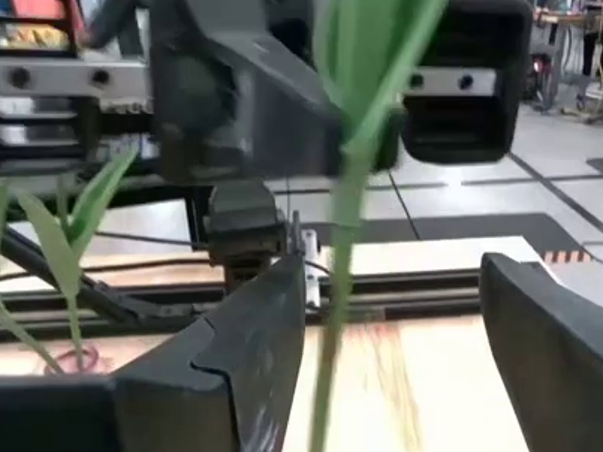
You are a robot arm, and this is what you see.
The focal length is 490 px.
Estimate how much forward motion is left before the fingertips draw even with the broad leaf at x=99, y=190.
18.4 cm

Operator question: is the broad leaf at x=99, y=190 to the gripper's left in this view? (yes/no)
Yes

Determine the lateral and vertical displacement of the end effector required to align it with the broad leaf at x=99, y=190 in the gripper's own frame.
Left 16.4 cm, down 4.6 cm

